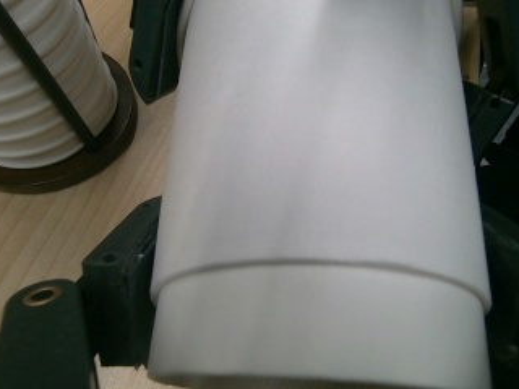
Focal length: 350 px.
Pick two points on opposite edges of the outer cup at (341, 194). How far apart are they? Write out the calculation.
Real span ≈ 6.4 cm
Edge pixels: (162, 194), (477, 194)
Apparent span = 477 - 162 = 315 px
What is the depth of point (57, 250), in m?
0.185
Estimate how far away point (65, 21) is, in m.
0.151
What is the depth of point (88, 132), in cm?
18.6
